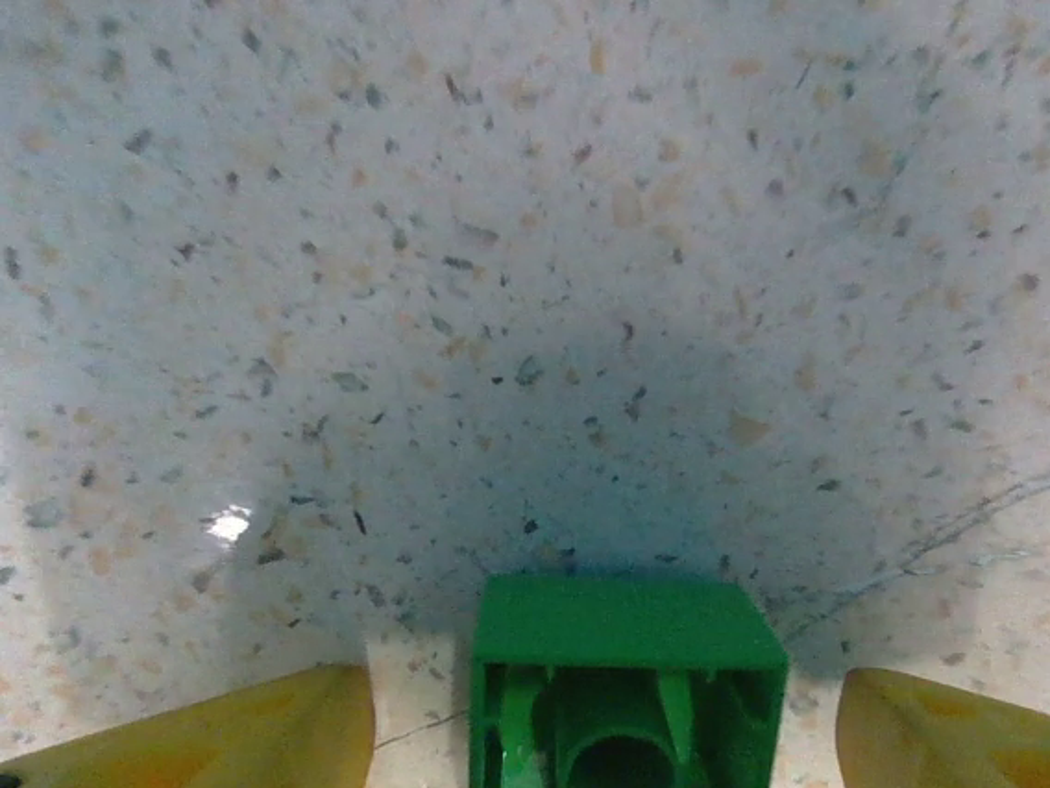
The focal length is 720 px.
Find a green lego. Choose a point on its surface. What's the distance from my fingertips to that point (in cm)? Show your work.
Where the fingertips would meet: at (601, 707), depth ≈ 9.3 cm
Green lego: at (625, 716), depth ≈ 7.5 cm
Ahead = object depth − fingertip depth = 7.5 − 9.3 = -1.8 cm
Right of the fingertips ≈ 0.2 cm
Down from the fingertips ≈ -0.6 cm
Distance = √(ahead² + right² + down²) = √((-1.8)² + 0.2² + (-0.6)²) = 1.9 cm
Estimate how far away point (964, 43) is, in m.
0.08
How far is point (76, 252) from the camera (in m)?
0.08
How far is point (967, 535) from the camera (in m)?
0.10
